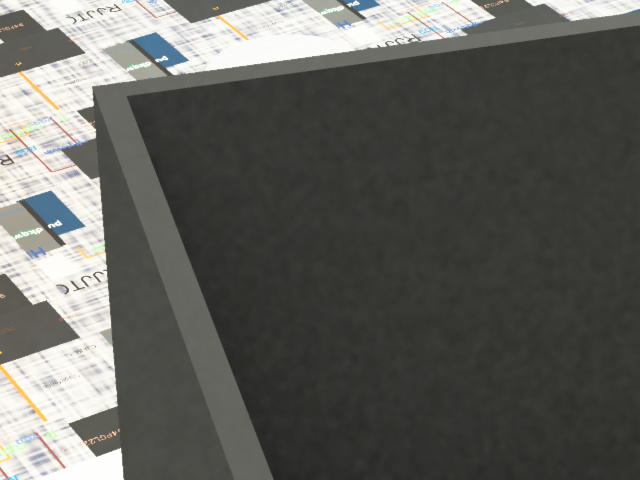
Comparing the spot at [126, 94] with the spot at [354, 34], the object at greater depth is the spot at [354, 34].
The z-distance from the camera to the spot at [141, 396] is 57.3 cm.
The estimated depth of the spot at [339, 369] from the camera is 63.1 cm.
